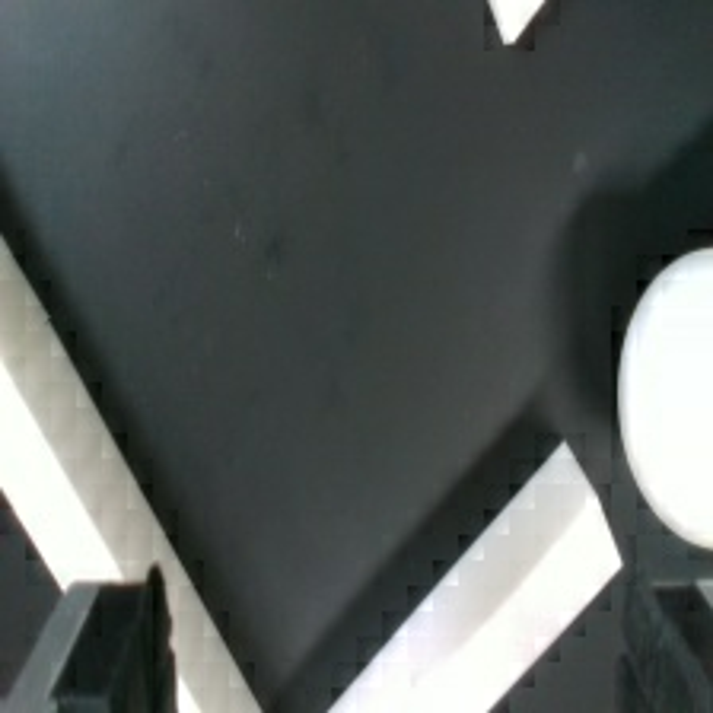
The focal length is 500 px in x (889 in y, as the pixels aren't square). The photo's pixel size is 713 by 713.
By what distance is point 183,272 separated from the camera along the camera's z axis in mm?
198

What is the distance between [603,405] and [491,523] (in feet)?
0.18

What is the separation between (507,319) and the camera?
0.674 feet

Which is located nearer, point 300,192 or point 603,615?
point 300,192

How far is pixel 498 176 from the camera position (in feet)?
0.64

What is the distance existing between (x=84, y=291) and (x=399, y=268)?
0.12m

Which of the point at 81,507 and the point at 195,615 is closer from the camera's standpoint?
the point at 81,507

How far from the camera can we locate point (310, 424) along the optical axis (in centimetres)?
21.0

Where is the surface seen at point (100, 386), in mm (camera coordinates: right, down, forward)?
(-106, 8, 204)

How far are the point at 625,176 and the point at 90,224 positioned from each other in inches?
8.13

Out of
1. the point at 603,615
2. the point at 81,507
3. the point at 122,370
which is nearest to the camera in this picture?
the point at 81,507

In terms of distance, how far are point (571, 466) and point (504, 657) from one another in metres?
0.05

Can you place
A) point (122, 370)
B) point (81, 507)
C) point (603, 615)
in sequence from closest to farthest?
point (81, 507)
point (122, 370)
point (603, 615)

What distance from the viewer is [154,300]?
0.20 m

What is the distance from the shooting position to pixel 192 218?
0.19 metres

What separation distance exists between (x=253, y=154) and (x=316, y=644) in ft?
0.41

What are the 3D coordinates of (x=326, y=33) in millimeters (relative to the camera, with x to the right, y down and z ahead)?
(-13, -65, 184)

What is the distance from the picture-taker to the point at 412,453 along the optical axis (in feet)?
0.70

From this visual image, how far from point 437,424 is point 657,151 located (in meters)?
0.10

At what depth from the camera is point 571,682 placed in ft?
0.78

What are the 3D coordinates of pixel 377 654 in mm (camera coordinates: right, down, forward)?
(7, 77, 228)

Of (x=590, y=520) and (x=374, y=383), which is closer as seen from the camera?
(x=590, y=520)

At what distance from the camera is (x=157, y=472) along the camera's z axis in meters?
0.21
